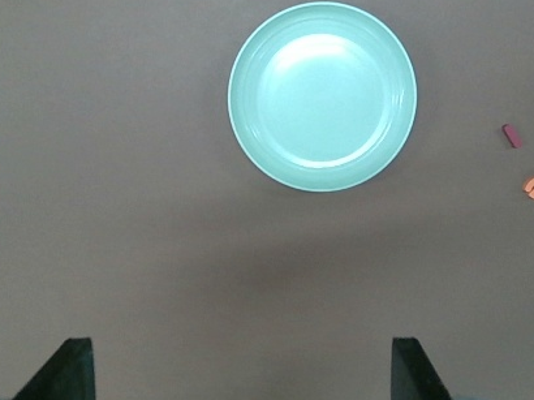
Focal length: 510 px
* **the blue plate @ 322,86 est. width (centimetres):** 19.5
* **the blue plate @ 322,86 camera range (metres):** 0.543
